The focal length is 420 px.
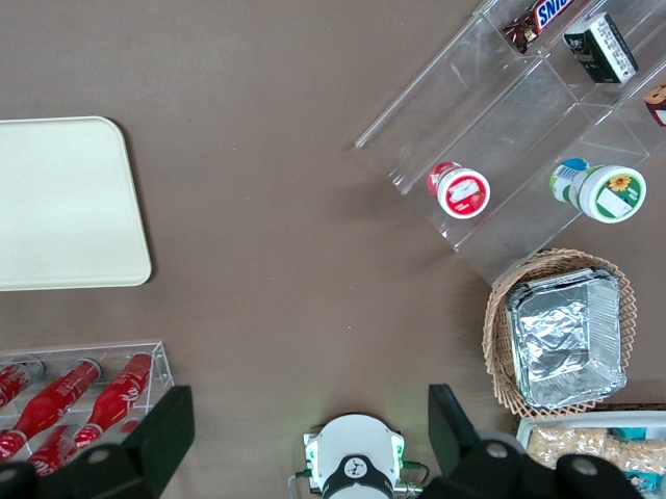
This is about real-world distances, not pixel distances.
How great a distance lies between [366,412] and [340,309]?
0.705 feet

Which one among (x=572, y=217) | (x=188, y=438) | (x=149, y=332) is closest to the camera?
(x=188, y=438)

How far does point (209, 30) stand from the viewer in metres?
0.54

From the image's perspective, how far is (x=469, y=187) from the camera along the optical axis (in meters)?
0.43

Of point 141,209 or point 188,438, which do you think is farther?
point 141,209

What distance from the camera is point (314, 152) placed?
0.59 metres

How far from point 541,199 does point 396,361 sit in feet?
1.15

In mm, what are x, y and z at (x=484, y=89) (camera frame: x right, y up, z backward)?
(197, 213, -563)

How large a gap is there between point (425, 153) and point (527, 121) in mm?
145

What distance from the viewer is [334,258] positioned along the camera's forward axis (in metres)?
0.64

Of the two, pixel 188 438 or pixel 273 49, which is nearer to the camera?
pixel 188 438

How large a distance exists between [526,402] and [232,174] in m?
0.56

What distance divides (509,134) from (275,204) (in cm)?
34.9

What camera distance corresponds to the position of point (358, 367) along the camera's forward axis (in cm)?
71.3

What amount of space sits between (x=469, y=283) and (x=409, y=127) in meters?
0.27

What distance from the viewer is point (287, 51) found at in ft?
1.79

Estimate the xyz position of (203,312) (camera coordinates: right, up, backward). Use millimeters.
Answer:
(-222, -108, -676)

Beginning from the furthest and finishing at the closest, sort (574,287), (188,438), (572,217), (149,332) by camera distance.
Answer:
(149,332)
(574,287)
(572,217)
(188,438)

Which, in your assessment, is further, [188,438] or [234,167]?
[234,167]

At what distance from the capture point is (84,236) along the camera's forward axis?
62.9 centimetres

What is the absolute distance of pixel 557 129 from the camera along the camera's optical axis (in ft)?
1.91

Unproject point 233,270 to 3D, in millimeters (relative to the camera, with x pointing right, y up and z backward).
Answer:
(-166, -38, -650)

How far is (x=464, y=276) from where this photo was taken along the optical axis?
65.7 cm
